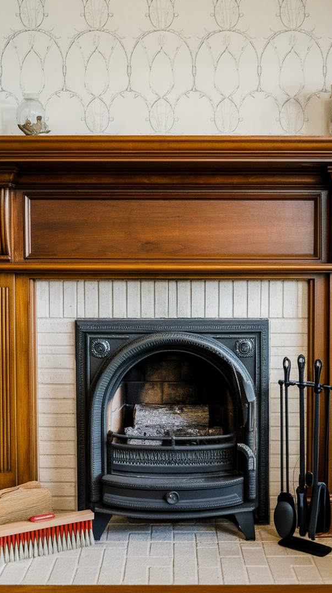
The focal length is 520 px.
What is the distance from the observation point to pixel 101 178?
6.89 ft

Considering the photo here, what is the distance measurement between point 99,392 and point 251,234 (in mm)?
900

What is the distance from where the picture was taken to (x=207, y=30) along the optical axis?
2.27 metres

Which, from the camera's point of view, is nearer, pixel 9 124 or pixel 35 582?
pixel 35 582

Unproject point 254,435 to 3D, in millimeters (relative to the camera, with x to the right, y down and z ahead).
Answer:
(359, 567, 2086)

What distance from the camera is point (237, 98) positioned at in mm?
2266

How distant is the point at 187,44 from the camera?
2.27 metres

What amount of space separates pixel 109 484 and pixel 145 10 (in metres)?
2.01

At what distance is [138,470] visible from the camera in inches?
82.5

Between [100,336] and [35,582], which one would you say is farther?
[100,336]

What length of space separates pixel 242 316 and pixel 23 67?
1430 millimetres

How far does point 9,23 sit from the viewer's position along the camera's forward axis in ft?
7.45

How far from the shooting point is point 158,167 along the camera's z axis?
6.74 feet

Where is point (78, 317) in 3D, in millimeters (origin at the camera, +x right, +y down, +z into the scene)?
(-370, 91, 2186)

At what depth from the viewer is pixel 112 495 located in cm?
206

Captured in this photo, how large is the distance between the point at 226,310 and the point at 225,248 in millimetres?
261

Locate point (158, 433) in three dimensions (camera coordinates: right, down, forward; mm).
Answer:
(-33, 588, 2203)

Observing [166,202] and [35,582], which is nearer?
[35,582]

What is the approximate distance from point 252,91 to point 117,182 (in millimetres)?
733

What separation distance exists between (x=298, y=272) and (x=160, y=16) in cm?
125

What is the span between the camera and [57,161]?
2010mm
